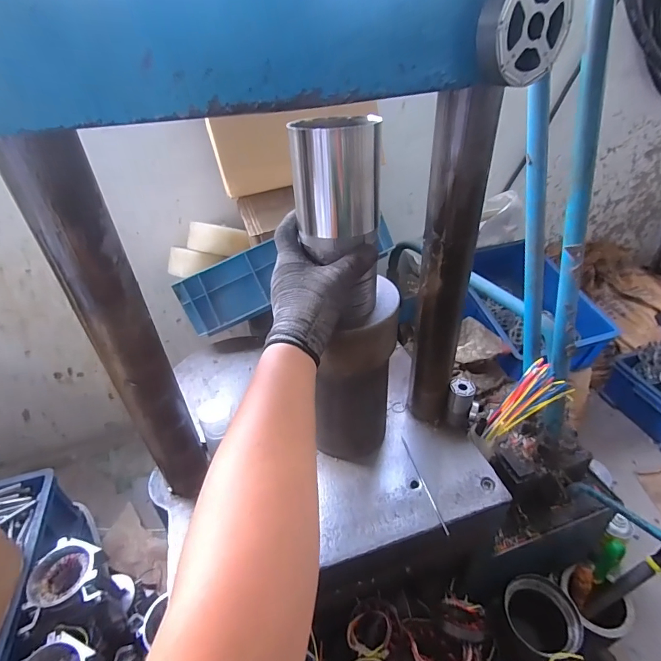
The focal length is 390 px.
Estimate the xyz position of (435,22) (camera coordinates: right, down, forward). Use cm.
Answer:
(7.7, -22.5, 28.7)

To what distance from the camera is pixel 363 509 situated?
21.20 inches

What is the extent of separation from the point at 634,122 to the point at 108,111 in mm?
1530

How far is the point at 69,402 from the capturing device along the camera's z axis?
1089mm

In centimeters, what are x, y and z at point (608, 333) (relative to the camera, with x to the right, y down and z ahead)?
(69.3, 0.7, 98.2)

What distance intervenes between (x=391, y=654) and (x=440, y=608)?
0.110 metres

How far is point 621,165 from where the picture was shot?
1255 millimetres

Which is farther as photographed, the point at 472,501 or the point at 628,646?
the point at 628,646

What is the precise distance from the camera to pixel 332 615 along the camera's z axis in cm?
71.5

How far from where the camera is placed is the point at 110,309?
0.386m

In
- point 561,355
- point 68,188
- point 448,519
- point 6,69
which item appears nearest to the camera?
point 6,69

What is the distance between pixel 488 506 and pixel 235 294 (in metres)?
0.559

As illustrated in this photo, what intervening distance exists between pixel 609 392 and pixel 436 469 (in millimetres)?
938

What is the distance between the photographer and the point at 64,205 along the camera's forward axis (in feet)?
1.079

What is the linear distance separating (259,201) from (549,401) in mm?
620

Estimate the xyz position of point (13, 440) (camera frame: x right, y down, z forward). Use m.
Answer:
(-0.876, 0.303, 1.088)

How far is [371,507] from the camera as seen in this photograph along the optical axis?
0.540 meters

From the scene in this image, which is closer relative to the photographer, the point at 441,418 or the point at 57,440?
the point at 441,418

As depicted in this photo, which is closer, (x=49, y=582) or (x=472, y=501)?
(x=472, y=501)

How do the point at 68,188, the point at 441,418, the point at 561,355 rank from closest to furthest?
1. the point at 68,188
2. the point at 561,355
3. the point at 441,418

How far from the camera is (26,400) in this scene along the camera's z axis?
3.445 ft

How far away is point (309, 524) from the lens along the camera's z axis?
266 mm

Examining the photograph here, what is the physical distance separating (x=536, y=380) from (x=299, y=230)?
455mm
